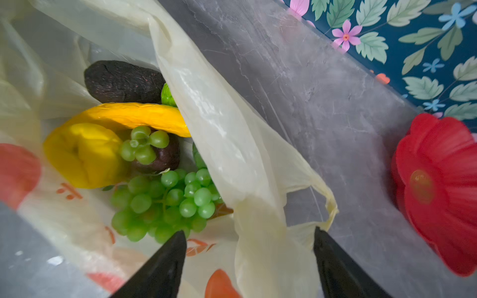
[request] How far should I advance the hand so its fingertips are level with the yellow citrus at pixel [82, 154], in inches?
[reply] That'd be 3.3 inches.
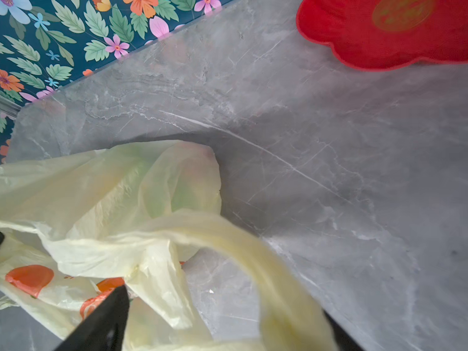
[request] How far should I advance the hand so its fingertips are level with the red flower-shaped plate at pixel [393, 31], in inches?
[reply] That'd be 10.1 inches.
